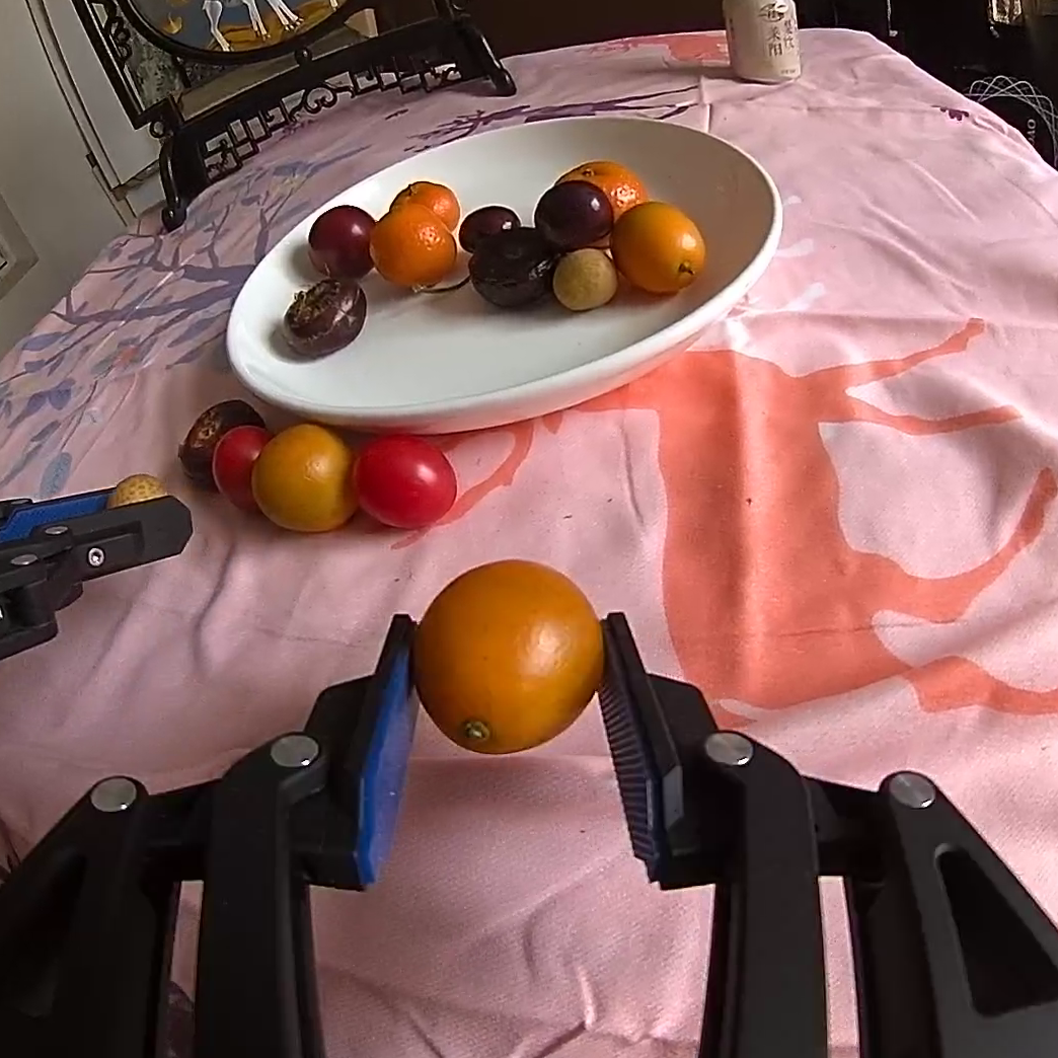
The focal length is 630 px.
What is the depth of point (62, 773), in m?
0.157
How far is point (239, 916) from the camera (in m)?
0.046
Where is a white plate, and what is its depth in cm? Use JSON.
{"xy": [429, 360], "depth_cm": 25.0}
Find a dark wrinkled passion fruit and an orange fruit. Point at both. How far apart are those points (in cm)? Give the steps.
Dark wrinkled passion fruit: at (321, 323), depth ≈ 25.6 cm
Orange fruit: at (508, 644), depth ≈ 10.1 cm
Gap in the image plane ≈ 12.4 cm
Depth gap = 25.6 - 10.1 = 15.5 cm
Total distance = sqrt(gap in the image plane^2 + depth gap^2) = sqrt(12.4^2 + 15.5^2) = 19.8 cm
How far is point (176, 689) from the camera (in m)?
0.178
